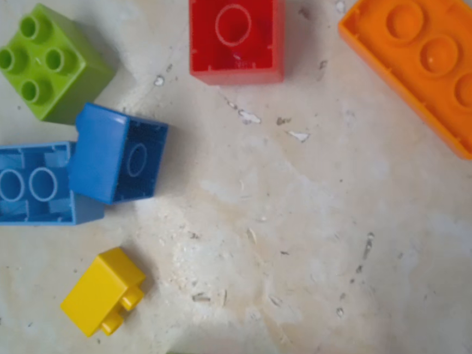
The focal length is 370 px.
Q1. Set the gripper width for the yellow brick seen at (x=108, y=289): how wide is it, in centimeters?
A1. Somewhere near 2.2 centimeters.

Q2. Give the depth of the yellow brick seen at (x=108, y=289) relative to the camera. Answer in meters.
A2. About 0.158 meters.

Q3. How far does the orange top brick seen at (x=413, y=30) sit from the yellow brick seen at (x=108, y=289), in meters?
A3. I get 0.154 meters.

